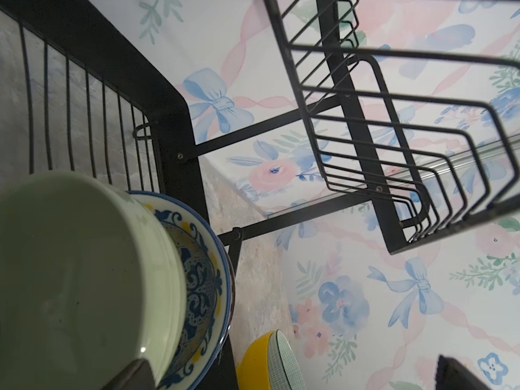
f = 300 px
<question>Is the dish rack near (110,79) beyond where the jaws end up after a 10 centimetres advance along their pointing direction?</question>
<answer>yes</answer>
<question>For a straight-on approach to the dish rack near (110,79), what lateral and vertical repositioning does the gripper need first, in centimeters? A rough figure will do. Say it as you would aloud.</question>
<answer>seventeen centimetres to the left, six centimetres up</answer>
